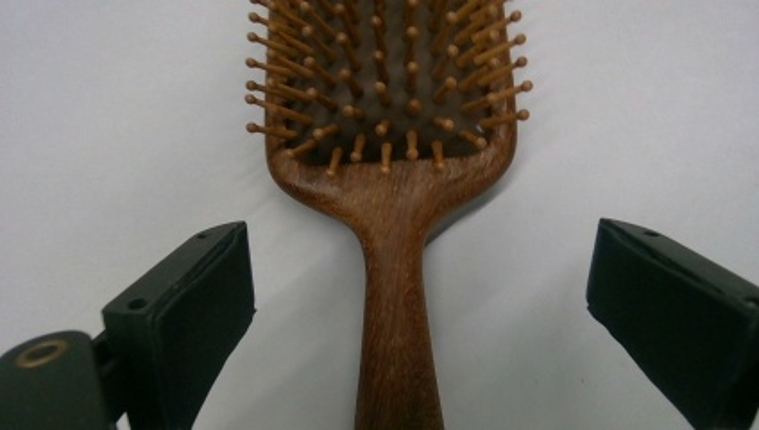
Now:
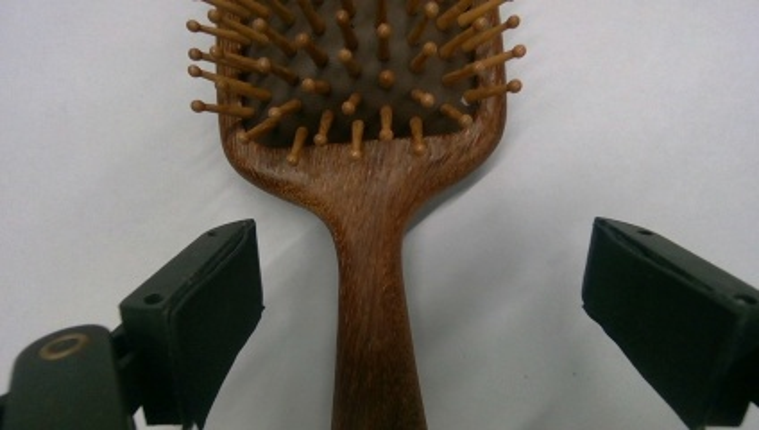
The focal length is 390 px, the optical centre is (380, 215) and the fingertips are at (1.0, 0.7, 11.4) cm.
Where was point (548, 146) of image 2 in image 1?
[556, 169]
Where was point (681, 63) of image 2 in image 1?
[675, 99]
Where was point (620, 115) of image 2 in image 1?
[621, 144]
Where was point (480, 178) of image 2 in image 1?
[494, 197]
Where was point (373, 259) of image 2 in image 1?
[397, 264]
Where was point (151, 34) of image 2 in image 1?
[208, 71]
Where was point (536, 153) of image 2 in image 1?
[545, 176]
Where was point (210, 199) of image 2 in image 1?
[250, 212]
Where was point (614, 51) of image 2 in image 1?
[614, 88]
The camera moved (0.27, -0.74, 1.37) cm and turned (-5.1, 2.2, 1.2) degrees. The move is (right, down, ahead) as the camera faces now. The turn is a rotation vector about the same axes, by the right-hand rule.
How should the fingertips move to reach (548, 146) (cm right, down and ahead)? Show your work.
In image 1: (556, 169)
Lens distortion: small
Without the rotation = (556, 169) rotated by (5.1, -2.2, -1.2) degrees = (539, 131)
Disparity in y = 131 - 146 = -15 px
Pixels from centre = 131 - 215 = -84 px
Depth = (focal length * move down - pixels from centre * move ahead) / disparity = (390 * (-0.74) - (-84) * 1.37) / (-15) = (-288.6 - (-115.08)) / (-15) = -173.52 / (-15) = 11.6 cm
Right of the camera = (x - centre x) * depth / focal length = (548 - 380) * 11.6 / 390 = 5.0 cm
Down from the camera = (y - centre y) * depth / focal length = (146 - 215) * 11.6 / 390 = -2.1 cm
From the fingertips = (right, down, depth) - fingertips = (5.0, -2.1, 11.6) - (1.0, 0.7, 11.4) = (4.0, -2.8, 0.2) cm
Would closing now pinch that exact spot? no
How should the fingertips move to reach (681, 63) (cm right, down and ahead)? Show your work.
In image 1: (675, 99)
Lens distortion: small
Without the rotation = (675, 99) rotated by (5.1, -2.2, -1.2) degrees = (658, 58)
Disparity in x = 658 - 681 = -23 px
Pixels from centre = 658 - 380 = 278 px
Depth = (focal length * move right - pixels from centre * move ahead) / disparity = (390 * 0.27 - 278 * 1.37) / (-23) = (105.3 - 380.86) / (-23) = -275.56 / (-23) = 12.0 cm
Right of the camera = (x - centre x) * depth / focal length = (681 - 380) * 12.0 / 390 = 9.3 cm
Down from the camera = (y - centre y) * depth / focal length = (63 - 215) * 12.0 / 390 = -4.7 cm
From the fingertips = (right, down, depth) - fingertips = (9.3, -4.7, 12.0) - (1.0, 0.7, 11.4) = (8.3, -5.4, 0.6) cm
Would closing now pinch that exact spot? no
